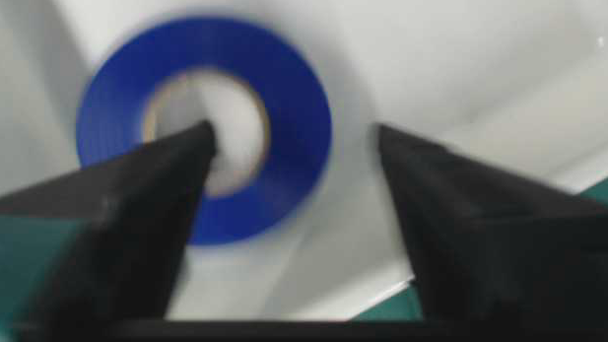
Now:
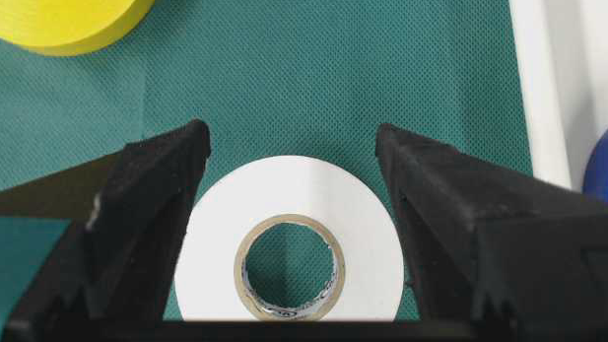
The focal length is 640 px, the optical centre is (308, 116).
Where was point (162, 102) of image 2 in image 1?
out of view
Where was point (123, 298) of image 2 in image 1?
on the gripper
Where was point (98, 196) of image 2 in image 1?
on the gripper
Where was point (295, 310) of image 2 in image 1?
out of view
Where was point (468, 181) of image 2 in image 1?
on the gripper
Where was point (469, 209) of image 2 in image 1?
on the gripper
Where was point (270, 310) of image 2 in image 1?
out of view
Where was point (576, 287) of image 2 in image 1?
on the gripper
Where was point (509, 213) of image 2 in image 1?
on the gripper
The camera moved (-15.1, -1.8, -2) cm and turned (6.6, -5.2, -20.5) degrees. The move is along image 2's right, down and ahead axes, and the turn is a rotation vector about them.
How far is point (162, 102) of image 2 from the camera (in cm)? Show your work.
Match in image 1: out of view, so can't triangulate
Estimated depth ≈ 23.6 cm
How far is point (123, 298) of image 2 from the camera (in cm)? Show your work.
Match in image 1: it moves with the camera, so can't triangulate
Estimated depth ≈ 11.7 cm
